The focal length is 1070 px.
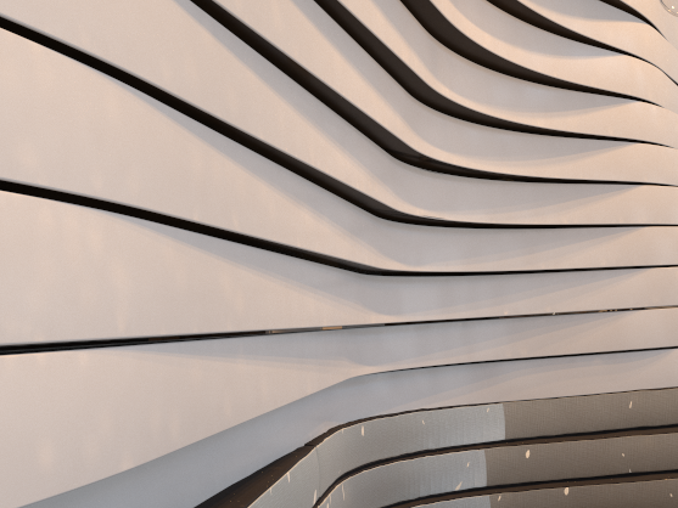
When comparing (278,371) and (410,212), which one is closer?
(278,371)

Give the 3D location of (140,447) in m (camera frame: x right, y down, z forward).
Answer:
(-0.28, 0.27, 1.49)

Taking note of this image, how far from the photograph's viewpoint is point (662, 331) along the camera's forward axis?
15.4 ft

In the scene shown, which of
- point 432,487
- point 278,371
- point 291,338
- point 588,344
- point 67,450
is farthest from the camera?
point 588,344

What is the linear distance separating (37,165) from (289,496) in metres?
1.58

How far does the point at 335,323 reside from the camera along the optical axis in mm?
3014

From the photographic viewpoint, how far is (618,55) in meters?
4.55

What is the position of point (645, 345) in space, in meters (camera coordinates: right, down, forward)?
(1.33, 0.40, 4.64)

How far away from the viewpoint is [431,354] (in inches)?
166

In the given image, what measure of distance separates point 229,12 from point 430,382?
270 cm

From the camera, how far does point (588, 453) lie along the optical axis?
14.6ft

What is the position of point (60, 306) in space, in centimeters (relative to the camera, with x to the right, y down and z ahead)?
(-33, 6, 127)

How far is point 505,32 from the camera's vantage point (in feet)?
12.6

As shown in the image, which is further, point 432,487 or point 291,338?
point 432,487

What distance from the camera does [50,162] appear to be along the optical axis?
1.27 m

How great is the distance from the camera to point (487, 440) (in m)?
4.42

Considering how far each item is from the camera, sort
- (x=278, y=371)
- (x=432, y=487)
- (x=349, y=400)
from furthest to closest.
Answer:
(x=432, y=487) → (x=349, y=400) → (x=278, y=371)

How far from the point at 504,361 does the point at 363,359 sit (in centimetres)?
91

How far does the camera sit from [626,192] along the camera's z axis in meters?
4.61

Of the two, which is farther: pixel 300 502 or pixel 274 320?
pixel 300 502

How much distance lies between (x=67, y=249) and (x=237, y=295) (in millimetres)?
730

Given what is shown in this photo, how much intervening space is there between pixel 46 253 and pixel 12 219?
76mm

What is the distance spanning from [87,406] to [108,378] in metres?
0.08
